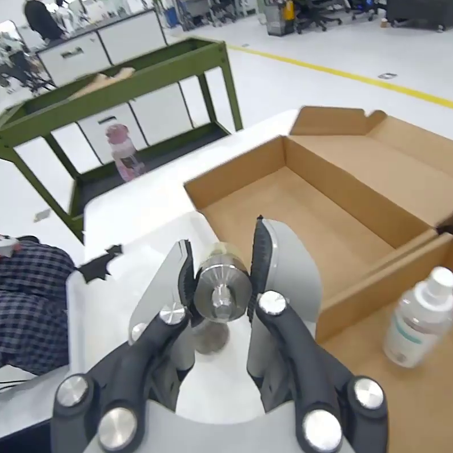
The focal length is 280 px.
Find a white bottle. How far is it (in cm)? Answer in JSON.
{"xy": [418, 317], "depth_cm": 19.9}
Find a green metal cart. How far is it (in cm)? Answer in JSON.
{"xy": [116, 100], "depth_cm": 72.0}
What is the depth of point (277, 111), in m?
2.242
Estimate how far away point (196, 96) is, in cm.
282.1
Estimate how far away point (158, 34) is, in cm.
149.7
